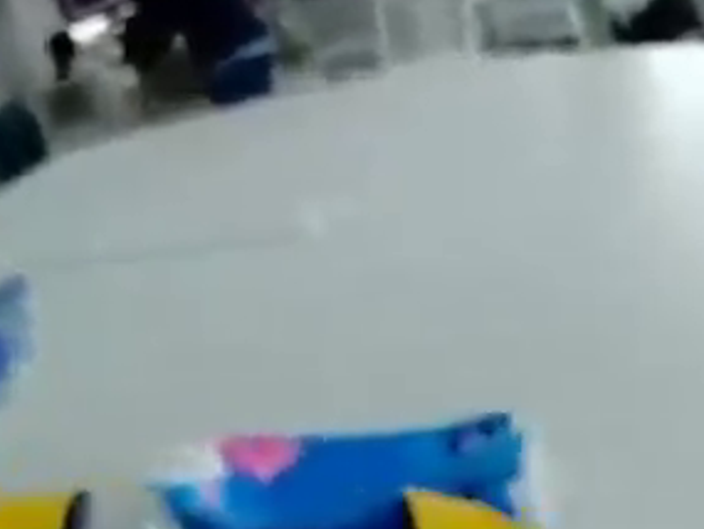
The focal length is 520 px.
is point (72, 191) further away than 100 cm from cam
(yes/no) No.
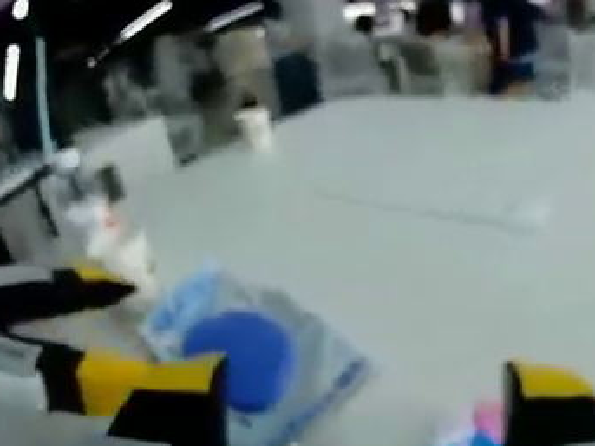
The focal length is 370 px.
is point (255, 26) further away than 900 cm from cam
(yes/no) No.
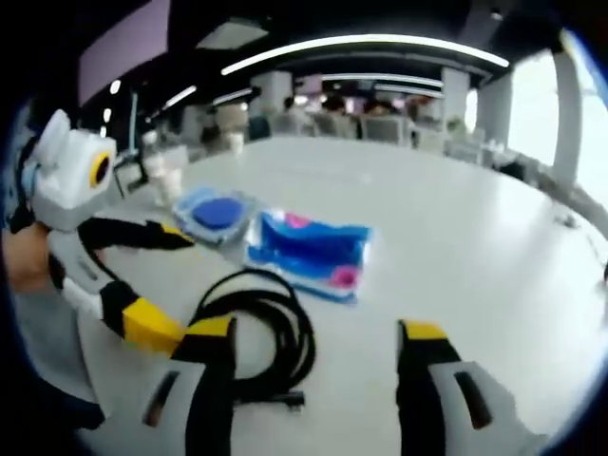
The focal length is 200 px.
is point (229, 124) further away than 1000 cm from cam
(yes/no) No.
